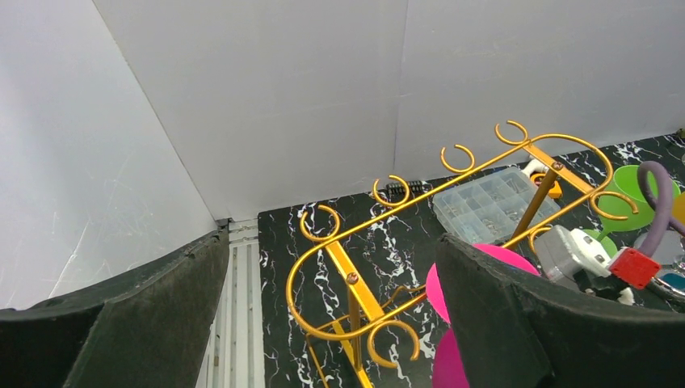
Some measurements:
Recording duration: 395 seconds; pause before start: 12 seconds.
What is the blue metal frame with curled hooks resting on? The frame is golden yellow, not blue; it stands on a black surface with white marbling.
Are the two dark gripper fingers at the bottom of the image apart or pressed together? They are apart.
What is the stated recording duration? 395 seconds.
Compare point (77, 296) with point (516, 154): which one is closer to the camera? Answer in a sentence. Looking at point (77, 296) and point (516, 154), the camera sits closer to point (77, 296).
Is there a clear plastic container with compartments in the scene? Yes, there is.
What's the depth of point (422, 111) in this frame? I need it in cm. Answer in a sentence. From the viewpoint of this photo, point (422, 111) is 65.6 cm away.
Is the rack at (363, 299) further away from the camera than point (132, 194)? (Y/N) N
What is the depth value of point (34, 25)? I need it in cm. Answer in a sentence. Relative to the camera, point (34, 25) sits at a depth of 32.8 cm.
